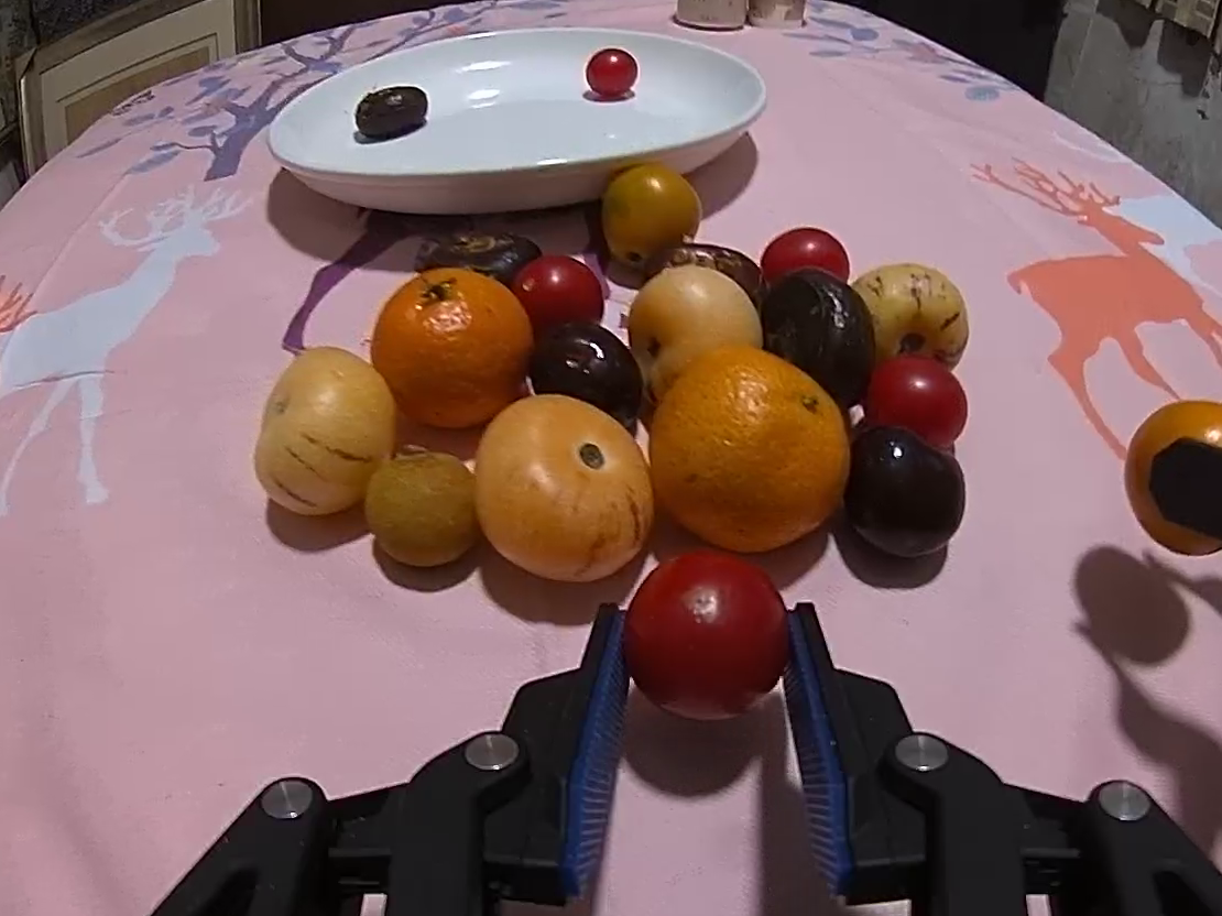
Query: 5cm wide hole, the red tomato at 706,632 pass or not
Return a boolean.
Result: True
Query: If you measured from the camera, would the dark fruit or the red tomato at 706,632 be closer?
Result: red tomato
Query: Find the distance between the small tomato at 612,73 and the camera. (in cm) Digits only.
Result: 34.1
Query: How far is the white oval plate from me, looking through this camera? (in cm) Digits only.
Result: 33.9
